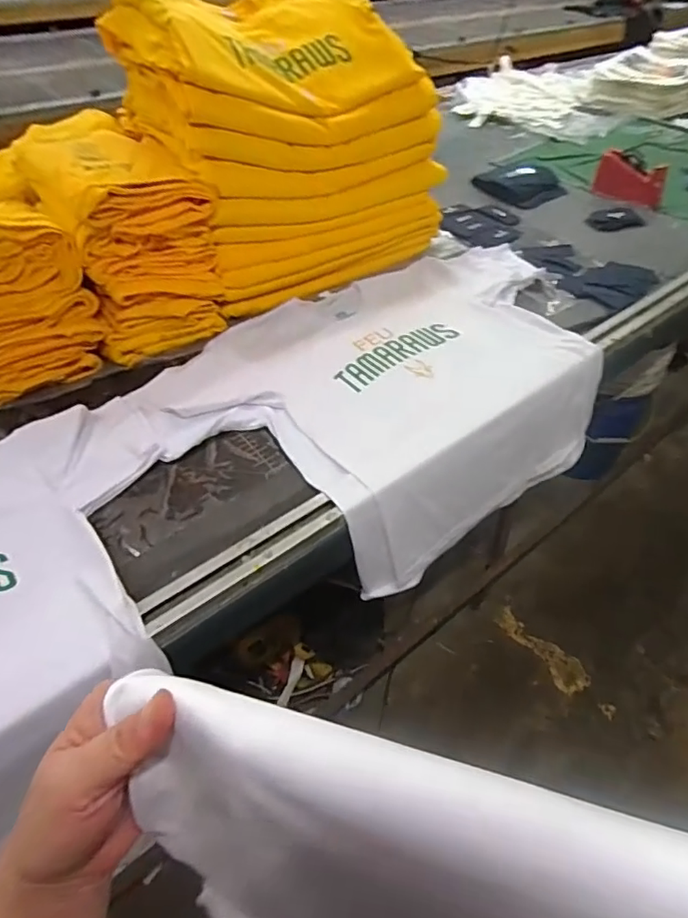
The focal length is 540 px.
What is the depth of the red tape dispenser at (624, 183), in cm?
154.0
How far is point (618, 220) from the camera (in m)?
1.440
